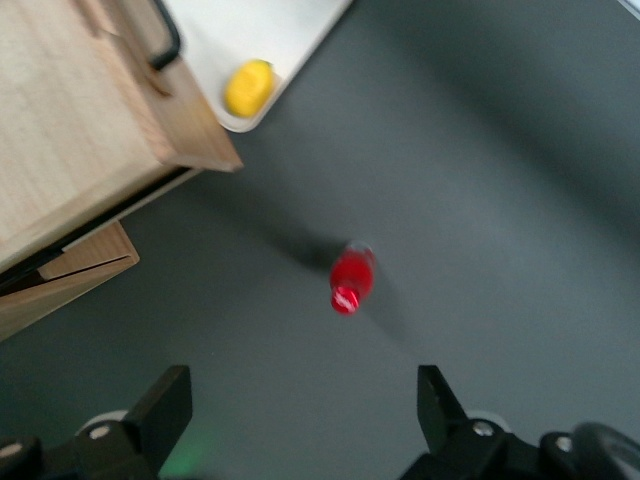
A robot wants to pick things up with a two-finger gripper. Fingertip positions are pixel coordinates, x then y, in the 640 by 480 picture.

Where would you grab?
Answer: [[231, 70], [273, 118]]

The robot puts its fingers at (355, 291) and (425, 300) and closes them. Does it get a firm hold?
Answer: No

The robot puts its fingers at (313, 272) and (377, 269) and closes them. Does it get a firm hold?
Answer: No

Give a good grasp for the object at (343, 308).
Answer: [[314, 284], [383, 292]]

